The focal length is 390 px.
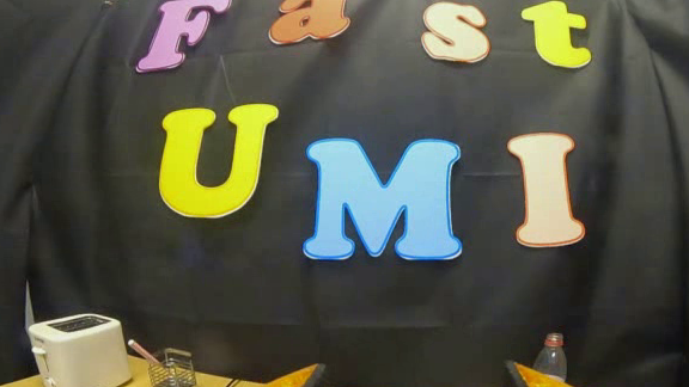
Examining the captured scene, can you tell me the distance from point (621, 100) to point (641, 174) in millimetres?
252

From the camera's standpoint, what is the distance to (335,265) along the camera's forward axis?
2.850ft

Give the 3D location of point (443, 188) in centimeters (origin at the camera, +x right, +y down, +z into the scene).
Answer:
(22.5, -1.5, 86.1)

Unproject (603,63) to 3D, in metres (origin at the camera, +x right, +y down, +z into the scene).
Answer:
(0.714, -0.440, 0.861)

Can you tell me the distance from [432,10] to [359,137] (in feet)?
1.641

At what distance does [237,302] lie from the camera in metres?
0.889

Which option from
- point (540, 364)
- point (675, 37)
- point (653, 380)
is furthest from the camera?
point (675, 37)

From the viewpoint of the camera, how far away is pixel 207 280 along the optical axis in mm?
910

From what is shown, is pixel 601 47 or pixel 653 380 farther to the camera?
pixel 601 47

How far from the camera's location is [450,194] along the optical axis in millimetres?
857

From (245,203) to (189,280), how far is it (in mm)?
271

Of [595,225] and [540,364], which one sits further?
[595,225]

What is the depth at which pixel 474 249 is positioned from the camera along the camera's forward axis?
0.824 metres

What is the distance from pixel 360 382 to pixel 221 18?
1.235 meters

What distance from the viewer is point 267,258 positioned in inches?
35.29

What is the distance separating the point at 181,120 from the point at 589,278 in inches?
45.84

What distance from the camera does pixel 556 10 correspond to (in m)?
0.931

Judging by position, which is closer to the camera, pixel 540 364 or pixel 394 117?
pixel 540 364

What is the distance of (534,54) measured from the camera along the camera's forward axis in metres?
0.903

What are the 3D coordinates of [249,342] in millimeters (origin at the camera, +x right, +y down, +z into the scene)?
(-248, 405, 866)

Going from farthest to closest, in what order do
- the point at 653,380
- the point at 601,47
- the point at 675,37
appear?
the point at 601,47
the point at 675,37
the point at 653,380

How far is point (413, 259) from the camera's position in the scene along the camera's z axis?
843 millimetres

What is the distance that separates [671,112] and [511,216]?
55.0 centimetres
